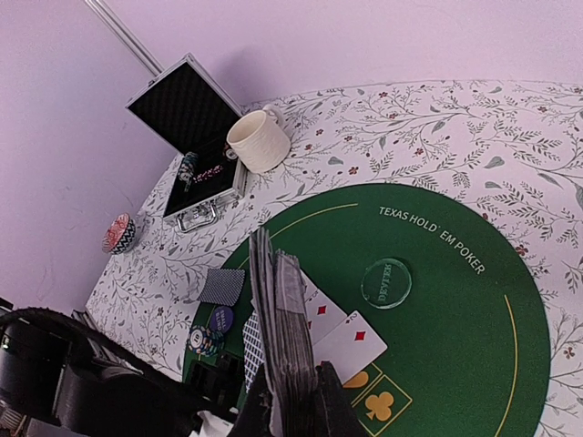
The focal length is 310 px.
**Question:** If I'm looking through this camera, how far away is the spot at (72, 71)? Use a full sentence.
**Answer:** The spot at (72, 71) appears at a camera distance of 63.6 cm.

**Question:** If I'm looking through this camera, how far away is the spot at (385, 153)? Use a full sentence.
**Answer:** The spot at (385, 153) appears at a camera distance of 46.3 cm.

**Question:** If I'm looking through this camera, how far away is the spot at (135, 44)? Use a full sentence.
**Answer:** The spot at (135, 44) appears at a camera distance of 74.3 cm.

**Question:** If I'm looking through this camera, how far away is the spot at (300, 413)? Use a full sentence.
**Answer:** The spot at (300, 413) appears at a camera distance of 6.5 cm.

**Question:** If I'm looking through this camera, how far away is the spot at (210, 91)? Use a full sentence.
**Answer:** The spot at (210, 91) appears at a camera distance of 60.6 cm.

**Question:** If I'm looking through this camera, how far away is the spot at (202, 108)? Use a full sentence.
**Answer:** The spot at (202, 108) appears at a camera distance of 64.6 cm.

